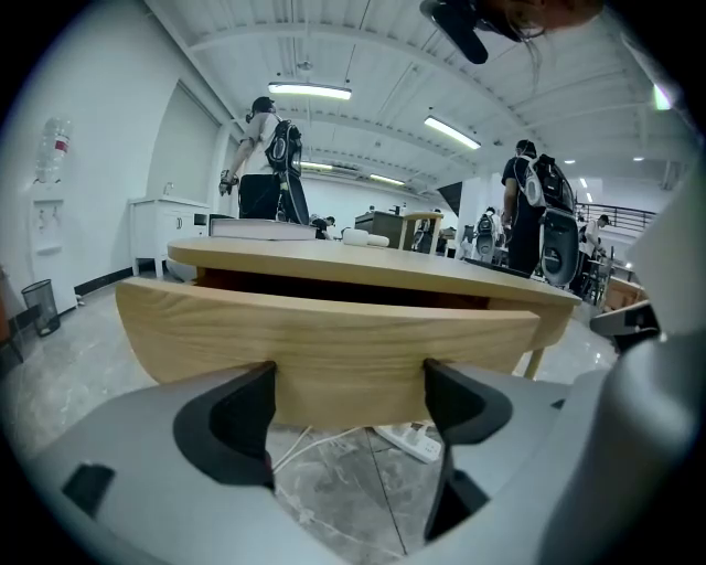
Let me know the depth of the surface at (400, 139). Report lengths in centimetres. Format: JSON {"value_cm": 281.1}
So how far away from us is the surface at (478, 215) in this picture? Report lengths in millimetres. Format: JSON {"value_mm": 3518}
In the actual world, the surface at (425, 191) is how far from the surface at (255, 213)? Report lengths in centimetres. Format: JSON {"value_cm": 634.6}
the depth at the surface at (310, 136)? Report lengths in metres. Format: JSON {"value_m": 3.260}
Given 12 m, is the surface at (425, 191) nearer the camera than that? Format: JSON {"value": true}
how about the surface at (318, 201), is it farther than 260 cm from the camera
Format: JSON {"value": true}
